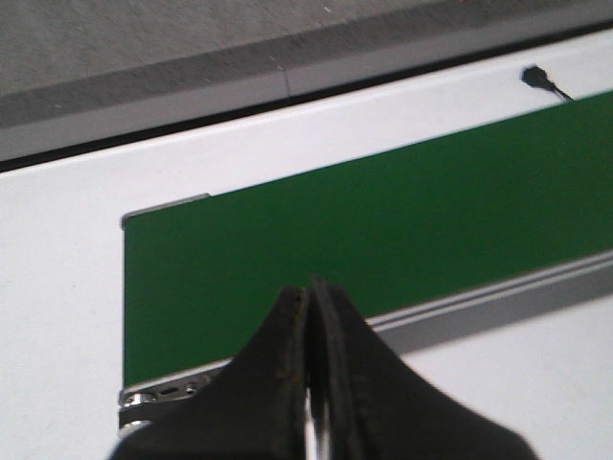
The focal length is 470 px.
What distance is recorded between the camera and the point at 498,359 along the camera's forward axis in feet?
1.179

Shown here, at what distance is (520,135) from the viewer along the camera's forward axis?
0.413 m

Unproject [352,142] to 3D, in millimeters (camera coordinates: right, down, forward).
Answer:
(52, -76, 534)

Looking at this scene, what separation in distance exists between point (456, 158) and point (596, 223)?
0.379 ft

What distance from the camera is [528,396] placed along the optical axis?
34.0cm

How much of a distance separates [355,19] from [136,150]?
297 millimetres

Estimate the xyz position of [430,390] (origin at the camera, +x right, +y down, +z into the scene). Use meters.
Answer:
(0.019, 0.027, 0.071)

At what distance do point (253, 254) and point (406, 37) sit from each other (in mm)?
342

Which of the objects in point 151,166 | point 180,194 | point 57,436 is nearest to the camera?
point 57,436

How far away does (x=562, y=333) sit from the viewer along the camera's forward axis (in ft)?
1.201

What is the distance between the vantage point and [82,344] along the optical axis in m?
0.406

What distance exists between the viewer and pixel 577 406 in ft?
1.087

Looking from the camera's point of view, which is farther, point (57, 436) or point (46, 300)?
point (46, 300)

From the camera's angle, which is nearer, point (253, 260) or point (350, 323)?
point (350, 323)

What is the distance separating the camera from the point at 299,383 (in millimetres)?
79

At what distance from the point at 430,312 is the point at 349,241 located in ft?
0.262

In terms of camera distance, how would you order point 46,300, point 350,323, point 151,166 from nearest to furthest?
point 350,323, point 46,300, point 151,166

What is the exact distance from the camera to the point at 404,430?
6.0 centimetres

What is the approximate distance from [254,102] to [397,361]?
1.740 feet

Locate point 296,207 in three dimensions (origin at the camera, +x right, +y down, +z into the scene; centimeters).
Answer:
(-0.9, -0.1, 39.2)

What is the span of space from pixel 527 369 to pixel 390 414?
0.338 m

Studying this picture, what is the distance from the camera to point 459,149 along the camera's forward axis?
16.23 inches
